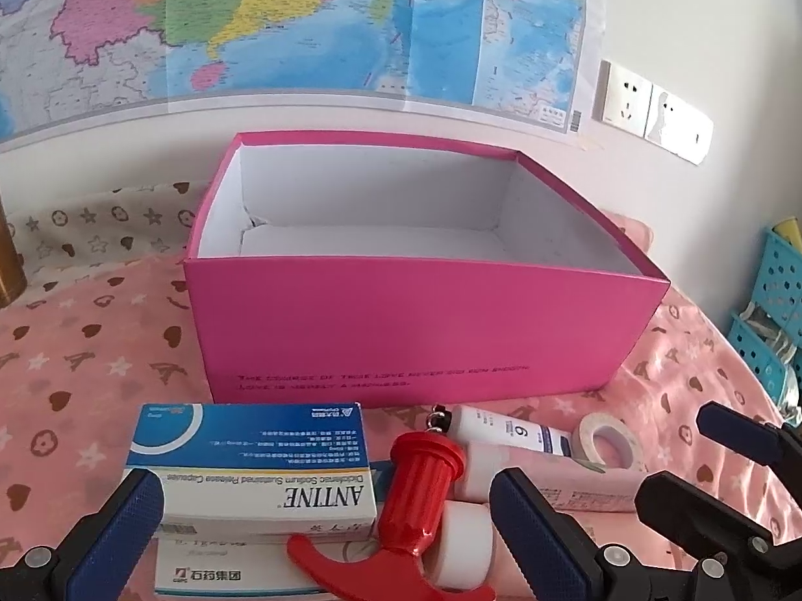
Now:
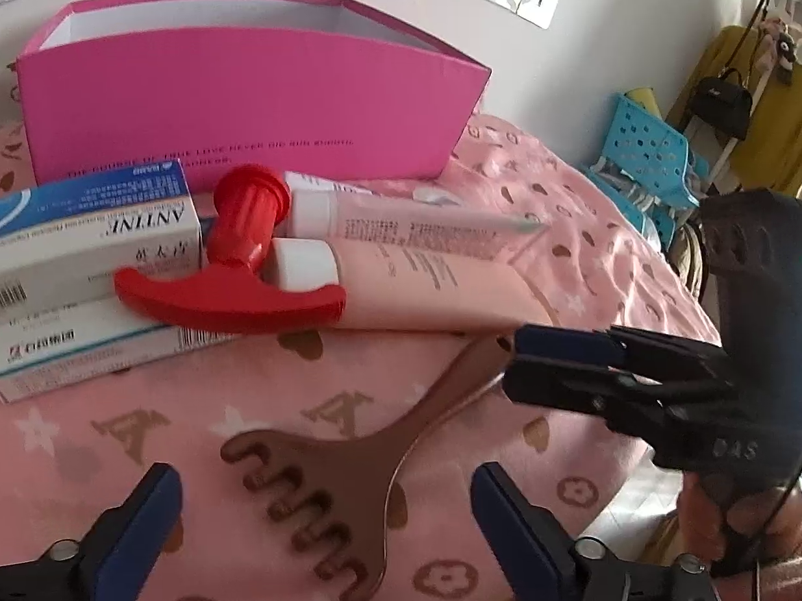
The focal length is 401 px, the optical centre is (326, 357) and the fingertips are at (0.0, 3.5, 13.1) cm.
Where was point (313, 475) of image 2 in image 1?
out of view
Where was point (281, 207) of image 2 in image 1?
[455, 475]
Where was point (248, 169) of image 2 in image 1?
[427, 438]
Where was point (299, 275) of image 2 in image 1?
[458, 564]
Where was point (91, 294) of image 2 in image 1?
[261, 540]
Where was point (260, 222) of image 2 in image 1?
[432, 505]
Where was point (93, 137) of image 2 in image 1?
[269, 351]
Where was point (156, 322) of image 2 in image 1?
[321, 585]
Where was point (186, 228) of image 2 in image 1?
[362, 514]
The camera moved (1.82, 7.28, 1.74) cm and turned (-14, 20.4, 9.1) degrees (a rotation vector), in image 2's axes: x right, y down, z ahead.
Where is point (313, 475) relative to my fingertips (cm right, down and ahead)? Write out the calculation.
In image 1: out of view, so can't triangulate
Depth: about 12.7 cm
Right of the camera: about -0.5 cm
Down from the camera: about 3.9 cm
From the fingertips = (right, down, depth) - fingertips = (-0.5, 3.9, 12.7) - (0.0, 3.5, 13.1) = (-0.5, 0.4, -0.4) cm
Would closing now pinch that exact spot? yes
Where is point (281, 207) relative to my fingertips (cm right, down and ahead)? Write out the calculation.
In image 1: (455, 475)
Lens distortion: too large to triangulate
Depth: about 17.2 cm
Right of the camera: about -2.1 cm
Down from the camera: about -6.8 cm
From the fingertips = (right, down, depth) - fingertips = (-2.1, -6.8, 17.2) - (0.0, 3.5, 13.1) = (-2.1, -10.3, 4.1) cm
Would closing now pinch that exact spot? no
